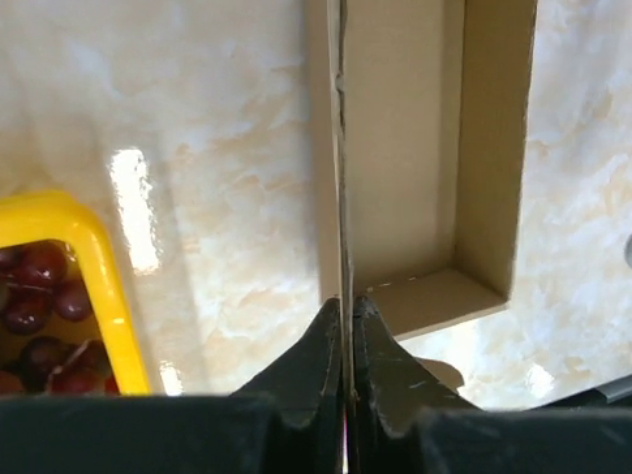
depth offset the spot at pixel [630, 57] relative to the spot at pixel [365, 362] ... 228 mm
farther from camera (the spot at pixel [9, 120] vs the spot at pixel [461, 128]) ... the spot at pixel [461, 128]
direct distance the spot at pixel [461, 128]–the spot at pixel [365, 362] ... 218 mm
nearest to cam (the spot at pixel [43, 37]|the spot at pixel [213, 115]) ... the spot at pixel [43, 37]
